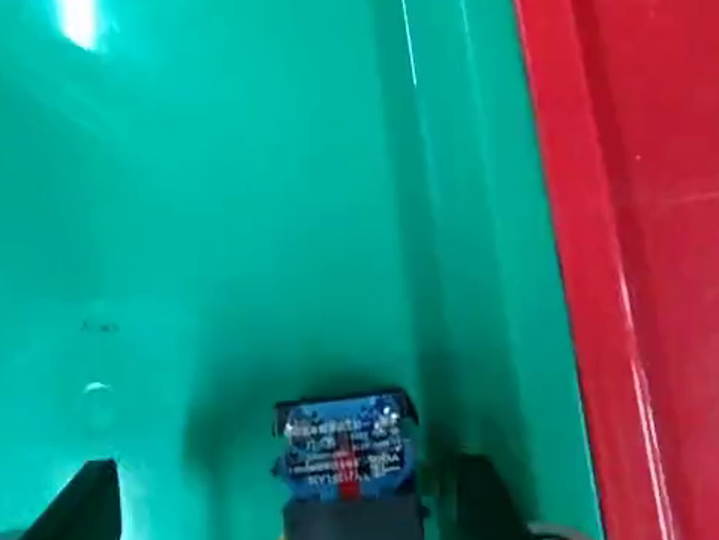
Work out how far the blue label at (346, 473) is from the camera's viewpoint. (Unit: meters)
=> 0.141 m
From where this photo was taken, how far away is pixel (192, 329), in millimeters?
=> 174 mm
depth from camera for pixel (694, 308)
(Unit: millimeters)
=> 169 mm
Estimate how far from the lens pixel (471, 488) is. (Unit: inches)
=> 5.0 in
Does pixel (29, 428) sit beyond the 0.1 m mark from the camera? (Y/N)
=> Y
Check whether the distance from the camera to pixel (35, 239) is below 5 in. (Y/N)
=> N
